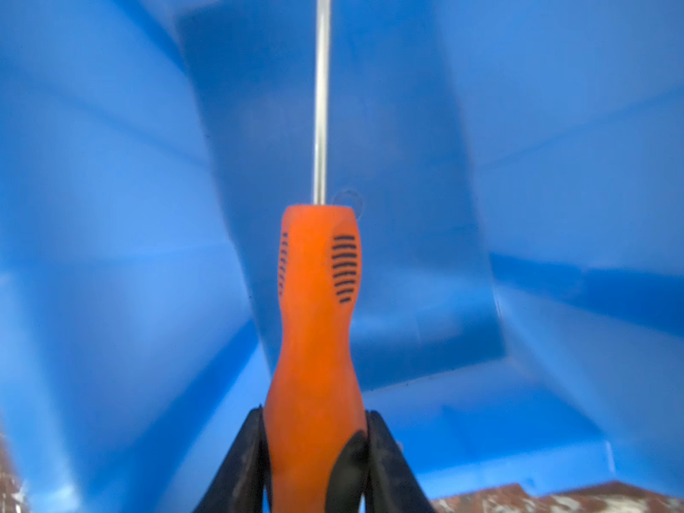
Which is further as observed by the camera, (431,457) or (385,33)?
(385,33)

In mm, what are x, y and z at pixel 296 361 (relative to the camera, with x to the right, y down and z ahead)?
(-12, 25, 72)

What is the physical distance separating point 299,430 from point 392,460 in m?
0.024

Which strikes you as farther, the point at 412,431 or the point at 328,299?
the point at 412,431

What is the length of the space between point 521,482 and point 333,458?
0.081 m

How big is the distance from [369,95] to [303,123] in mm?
34

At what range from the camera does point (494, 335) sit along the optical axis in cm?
15.7

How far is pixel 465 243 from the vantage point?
0.497 feet

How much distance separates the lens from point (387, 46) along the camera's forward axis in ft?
0.459

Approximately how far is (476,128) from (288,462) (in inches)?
5.62

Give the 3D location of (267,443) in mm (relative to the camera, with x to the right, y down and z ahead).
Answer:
(-19, 45, 72)

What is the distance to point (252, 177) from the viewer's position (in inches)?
5.64

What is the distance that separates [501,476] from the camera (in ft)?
0.358

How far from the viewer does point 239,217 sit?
145mm

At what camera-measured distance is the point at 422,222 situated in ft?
0.490

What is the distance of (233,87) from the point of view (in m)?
0.139

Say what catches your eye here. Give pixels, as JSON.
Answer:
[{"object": "bin", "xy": [88, 221]}]

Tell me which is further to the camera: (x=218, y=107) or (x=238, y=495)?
(x=218, y=107)
